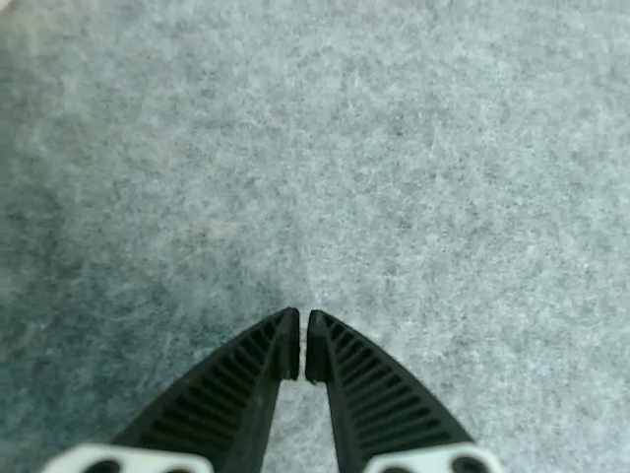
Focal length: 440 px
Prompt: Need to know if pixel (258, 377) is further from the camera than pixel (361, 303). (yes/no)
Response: No

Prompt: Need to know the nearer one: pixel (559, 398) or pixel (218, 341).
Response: pixel (218, 341)

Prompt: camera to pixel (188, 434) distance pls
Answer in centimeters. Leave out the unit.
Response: 8.0

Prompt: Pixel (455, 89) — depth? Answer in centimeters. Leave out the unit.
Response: 17.3

